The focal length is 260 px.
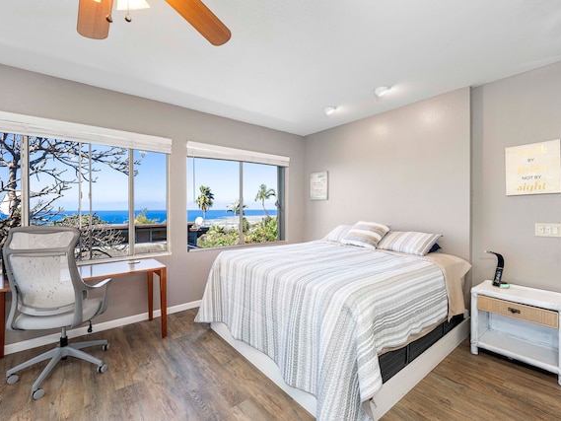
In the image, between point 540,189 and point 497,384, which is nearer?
point 497,384

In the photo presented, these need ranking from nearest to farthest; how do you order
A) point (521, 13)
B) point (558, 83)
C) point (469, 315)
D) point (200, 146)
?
1. point (521, 13)
2. point (558, 83)
3. point (469, 315)
4. point (200, 146)

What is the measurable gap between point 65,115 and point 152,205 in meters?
1.21

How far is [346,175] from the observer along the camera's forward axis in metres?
4.08

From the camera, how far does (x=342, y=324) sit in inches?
59.1

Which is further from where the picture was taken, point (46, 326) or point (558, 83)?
point (558, 83)

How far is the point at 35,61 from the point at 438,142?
4035 mm

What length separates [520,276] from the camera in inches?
99.2

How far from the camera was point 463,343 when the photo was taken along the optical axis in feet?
8.44

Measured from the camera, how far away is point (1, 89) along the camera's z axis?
7.79 ft

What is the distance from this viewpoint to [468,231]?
2776 millimetres

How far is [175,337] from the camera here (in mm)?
2673

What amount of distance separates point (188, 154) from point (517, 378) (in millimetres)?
3883

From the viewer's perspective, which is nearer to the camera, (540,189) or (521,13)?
(521,13)

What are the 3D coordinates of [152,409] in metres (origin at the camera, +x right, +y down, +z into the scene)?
(-0.83, 1.30, 1.73)

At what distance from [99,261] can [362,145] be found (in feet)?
11.9

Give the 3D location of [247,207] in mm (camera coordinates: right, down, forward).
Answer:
(-517, -48, 4236)

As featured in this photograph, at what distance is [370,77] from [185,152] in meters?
2.31

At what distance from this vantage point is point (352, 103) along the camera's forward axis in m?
3.26

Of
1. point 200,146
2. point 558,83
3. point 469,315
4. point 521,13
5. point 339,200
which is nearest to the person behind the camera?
point 521,13

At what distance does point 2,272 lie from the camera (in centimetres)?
228

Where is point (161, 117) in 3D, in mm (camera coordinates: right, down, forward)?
(-1449, -1128, 3226)

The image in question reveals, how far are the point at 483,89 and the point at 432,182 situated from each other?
41.6 inches
